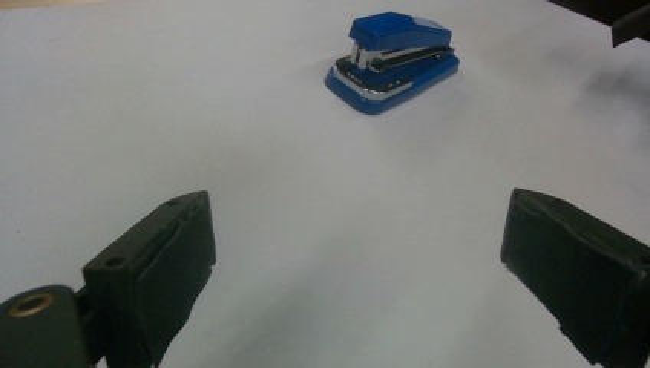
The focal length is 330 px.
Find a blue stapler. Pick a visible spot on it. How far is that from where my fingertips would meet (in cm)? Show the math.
Where the fingertips would meet: at (353, 206), depth ≈ 11.4 cm
Blue stapler: at (402, 59), depth ≈ 26.4 cm
Ahead = object depth − fingertip depth = 26.4 − 11.4 = 15.0 cm
Right of the fingertips ≈ 5.2 cm
Down from the fingertips ≈ -10.7 cm
Total distance = √(ahead² + right² + down²) = √(15.0² + 5.2² + (-10.7)²) = 19.1 cm
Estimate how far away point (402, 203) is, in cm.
20.2
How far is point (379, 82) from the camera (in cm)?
25.4
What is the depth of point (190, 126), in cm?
21.6
